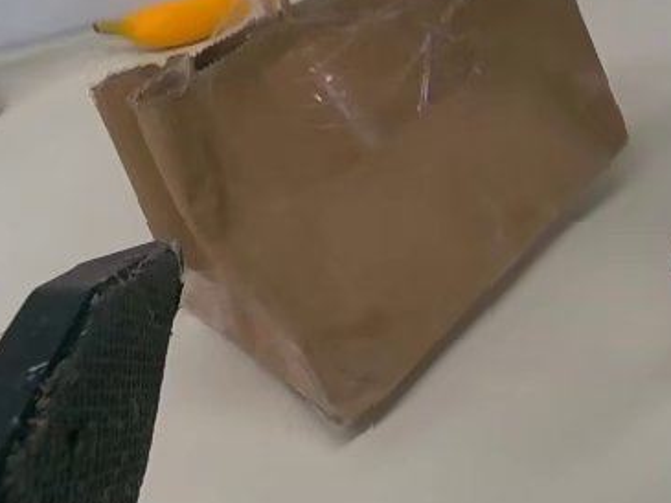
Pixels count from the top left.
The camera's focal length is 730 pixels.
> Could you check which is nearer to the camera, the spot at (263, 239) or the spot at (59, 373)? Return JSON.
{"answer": "spot at (59, 373)"}
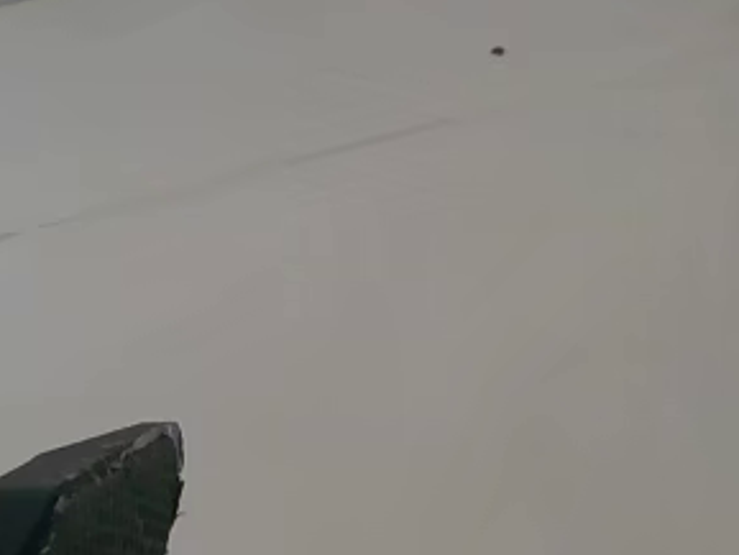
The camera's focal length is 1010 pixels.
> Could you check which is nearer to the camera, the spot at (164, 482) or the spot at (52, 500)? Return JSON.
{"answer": "spot at (52, 500)"}
